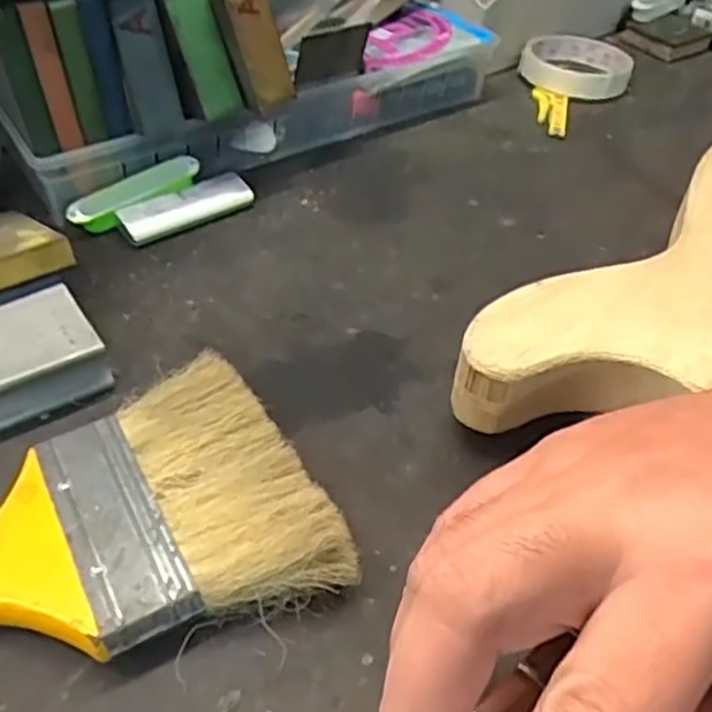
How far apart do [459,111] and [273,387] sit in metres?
0.32

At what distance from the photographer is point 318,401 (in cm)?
35.3

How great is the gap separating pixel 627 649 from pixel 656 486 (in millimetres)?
39

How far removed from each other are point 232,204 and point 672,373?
0.897 feet

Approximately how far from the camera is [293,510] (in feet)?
0.91

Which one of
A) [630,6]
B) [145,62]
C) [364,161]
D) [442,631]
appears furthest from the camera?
[630,6]

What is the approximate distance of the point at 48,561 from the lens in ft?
0.88

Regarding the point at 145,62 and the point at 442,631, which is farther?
the point at 145,62

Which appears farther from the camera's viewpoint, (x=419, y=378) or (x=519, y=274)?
(x=519, y=274)

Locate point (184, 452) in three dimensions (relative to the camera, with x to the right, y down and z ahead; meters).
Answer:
(-0.068, 0.038, 0.303)

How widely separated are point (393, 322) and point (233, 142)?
18.0 cm

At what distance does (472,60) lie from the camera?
0.55 m

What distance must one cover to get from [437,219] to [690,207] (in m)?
0.14

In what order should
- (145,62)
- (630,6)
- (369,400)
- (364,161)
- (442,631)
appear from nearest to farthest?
(442,631)
(369,400)
(145,62)
(364,161)
(630,6)

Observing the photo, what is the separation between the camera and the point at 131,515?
0.927 feet

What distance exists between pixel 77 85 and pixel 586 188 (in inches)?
12.70

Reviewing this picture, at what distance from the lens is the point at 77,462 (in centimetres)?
30.0

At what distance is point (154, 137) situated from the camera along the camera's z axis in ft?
1.41

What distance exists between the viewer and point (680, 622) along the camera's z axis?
15.9 cm

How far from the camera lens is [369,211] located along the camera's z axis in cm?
46.8

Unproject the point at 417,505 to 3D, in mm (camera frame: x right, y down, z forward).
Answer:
(26, 62, 314)

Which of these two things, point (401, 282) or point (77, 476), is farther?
point (401, 282)

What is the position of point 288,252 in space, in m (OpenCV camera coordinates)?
(-0.039, -0.059, 0.436)
